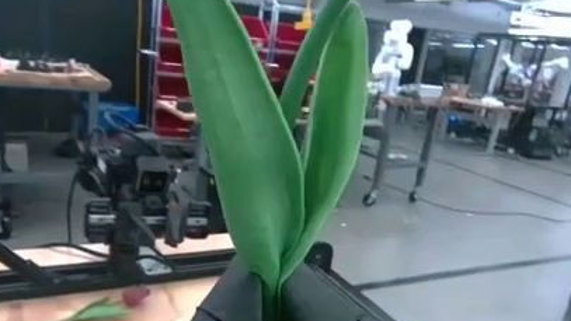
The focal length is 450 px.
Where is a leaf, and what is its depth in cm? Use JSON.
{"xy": [256, 157], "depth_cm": 9.1}
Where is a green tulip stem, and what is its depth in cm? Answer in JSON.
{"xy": [327, 14], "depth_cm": 9.6}
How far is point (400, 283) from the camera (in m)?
2.741
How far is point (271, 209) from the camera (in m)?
0.093
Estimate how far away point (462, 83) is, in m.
5.365
